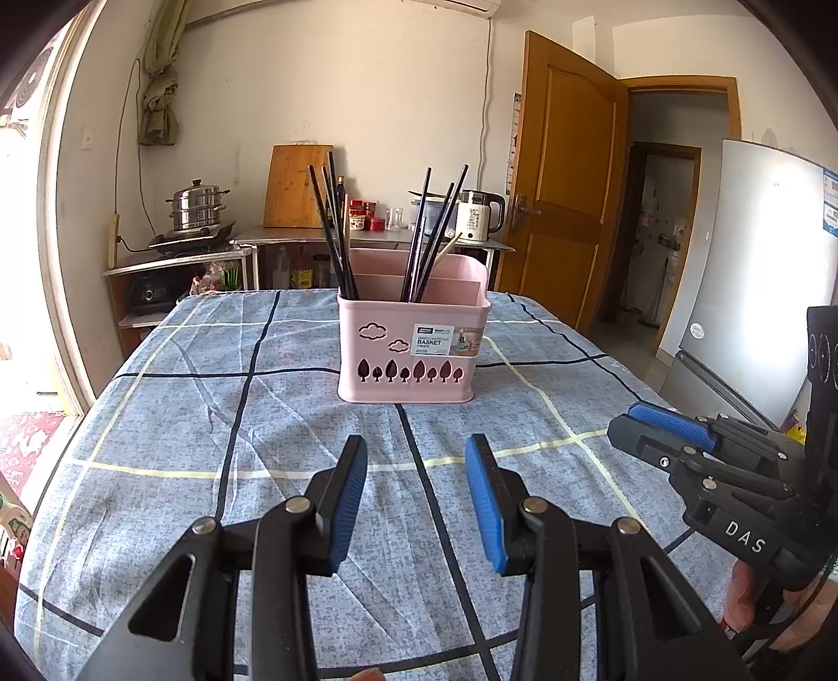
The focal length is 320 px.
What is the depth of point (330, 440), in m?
0.273
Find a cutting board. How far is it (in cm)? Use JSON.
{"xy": [289, 197], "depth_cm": 134.2}
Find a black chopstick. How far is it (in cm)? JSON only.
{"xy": [420, 230], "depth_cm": 29.9}
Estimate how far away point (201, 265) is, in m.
1.136
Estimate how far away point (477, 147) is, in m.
1.491
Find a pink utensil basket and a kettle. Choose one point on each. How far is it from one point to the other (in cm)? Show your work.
Pink utensil basket: at (408, 353), depth ≈ 31.4 cm
Kettle: at (475, 204), depth ≈ 123.6 cm
Gap in the image plane ≈ 70.5 cm
Depth gap = 123.6 - 31.4 = 92.2 cm
Straight-line distance = √(gap in the image plane² + depth gap²) = √(70.5² + 92.2²) = 116.1 cm
